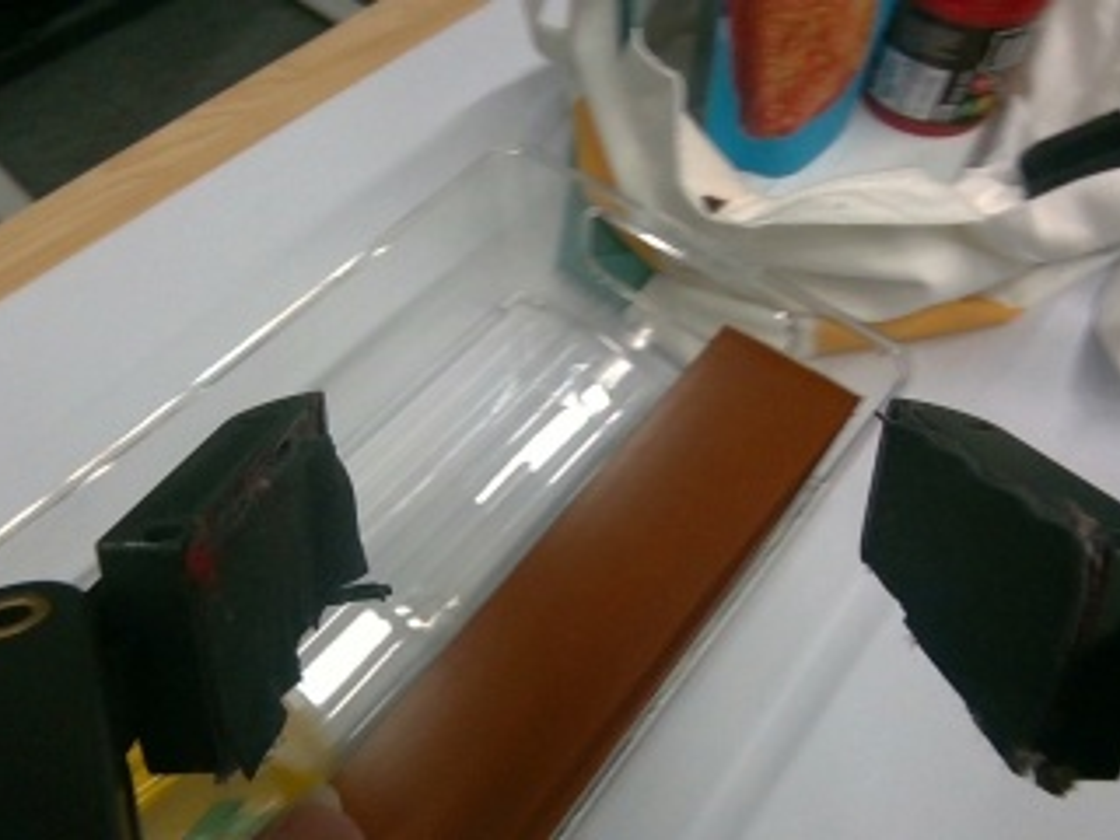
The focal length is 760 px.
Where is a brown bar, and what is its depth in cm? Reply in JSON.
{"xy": [477, 761], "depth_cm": 17.7}
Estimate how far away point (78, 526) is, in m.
0.282
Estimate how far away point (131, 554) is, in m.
0.066
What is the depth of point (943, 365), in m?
0.304
